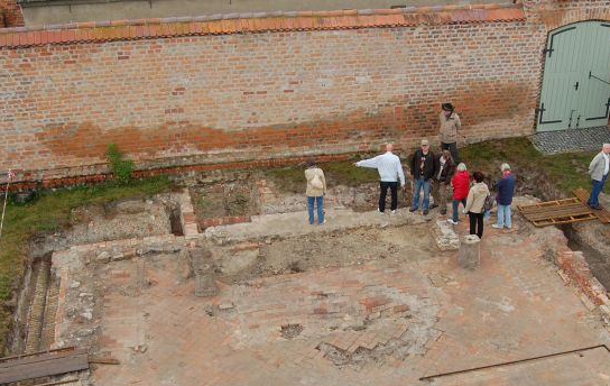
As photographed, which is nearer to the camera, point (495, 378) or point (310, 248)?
point (495, 378)

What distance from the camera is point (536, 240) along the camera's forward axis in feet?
41.9

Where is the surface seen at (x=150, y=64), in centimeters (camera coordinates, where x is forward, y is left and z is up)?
(1434, 286, 239)

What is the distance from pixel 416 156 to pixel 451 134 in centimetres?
146

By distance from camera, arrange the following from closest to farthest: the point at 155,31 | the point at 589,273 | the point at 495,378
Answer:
the point at 495,378 < the point at 589,273 < the point at 155,31

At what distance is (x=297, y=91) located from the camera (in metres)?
15.0

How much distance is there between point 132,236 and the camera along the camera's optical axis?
44.5 ft

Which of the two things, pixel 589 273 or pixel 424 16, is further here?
pixel 424 16

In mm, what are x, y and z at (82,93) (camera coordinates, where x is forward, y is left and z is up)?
(14385, 4123, 1837)

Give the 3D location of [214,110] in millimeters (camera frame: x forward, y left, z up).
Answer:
(14937, 1752, 1607)

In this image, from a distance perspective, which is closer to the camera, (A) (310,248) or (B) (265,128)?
(A) (310,248)

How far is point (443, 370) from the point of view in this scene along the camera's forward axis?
1006 centimetres

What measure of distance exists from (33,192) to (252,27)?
5265 mm

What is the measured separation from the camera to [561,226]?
526 inches

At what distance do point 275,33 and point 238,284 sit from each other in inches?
201

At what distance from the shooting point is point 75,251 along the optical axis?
41.9ft

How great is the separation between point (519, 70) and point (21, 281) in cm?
1032

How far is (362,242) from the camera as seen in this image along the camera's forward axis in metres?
12.9

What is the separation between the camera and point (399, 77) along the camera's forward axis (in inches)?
594

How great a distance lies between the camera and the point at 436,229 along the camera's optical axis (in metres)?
12.9

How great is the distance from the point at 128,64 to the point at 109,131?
55.3 inches

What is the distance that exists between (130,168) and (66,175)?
122cm

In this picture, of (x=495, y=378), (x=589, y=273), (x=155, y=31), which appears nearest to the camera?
(x=495, y=378)
